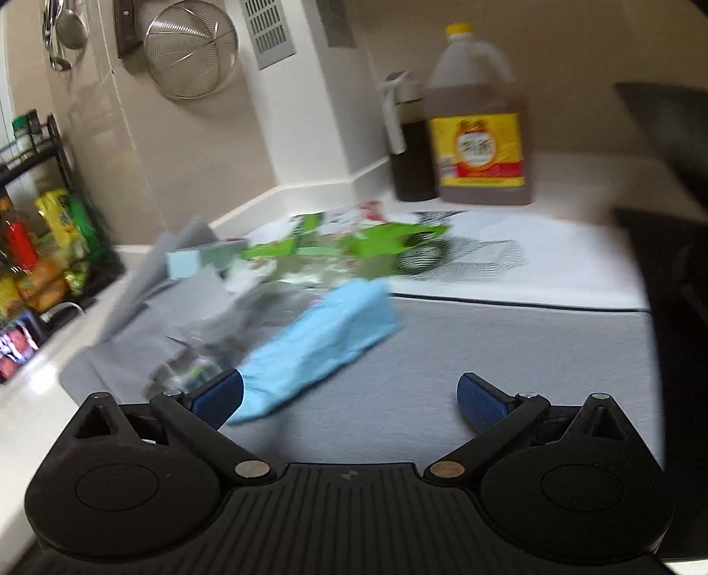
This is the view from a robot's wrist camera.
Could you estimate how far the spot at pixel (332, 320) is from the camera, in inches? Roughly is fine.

8 inches

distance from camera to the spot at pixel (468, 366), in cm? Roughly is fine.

20 centimeters

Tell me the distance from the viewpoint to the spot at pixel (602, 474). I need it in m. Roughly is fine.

0.04 meters

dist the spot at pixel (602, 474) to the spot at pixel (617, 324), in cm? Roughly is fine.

19 centimeters

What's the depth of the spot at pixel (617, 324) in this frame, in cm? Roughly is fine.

18 centimeters

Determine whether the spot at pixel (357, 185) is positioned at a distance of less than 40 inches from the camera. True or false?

true

